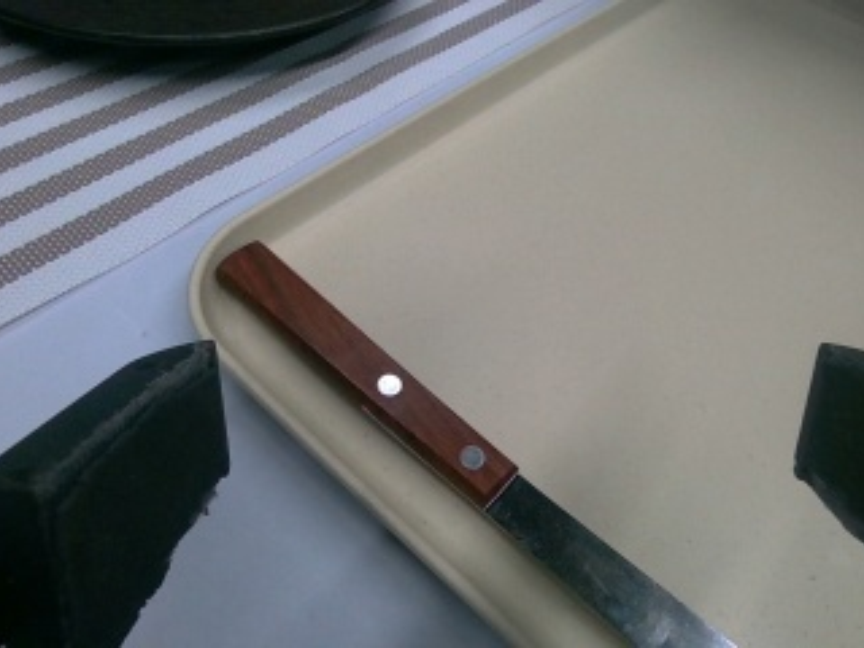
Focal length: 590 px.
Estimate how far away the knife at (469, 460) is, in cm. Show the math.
Physical size ≈ 1.4 cm
Opposite edges: (451, 483), (487, 440)
Size in pixels = √((487 - 451)² + (483 - 440)²) = 56 px
Depth = focal length × physical size / size in pixels = 590 × 1.4 / 56 = 14.8 cm
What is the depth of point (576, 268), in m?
0.192
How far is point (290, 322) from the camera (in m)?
0.156
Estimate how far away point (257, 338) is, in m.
0.162
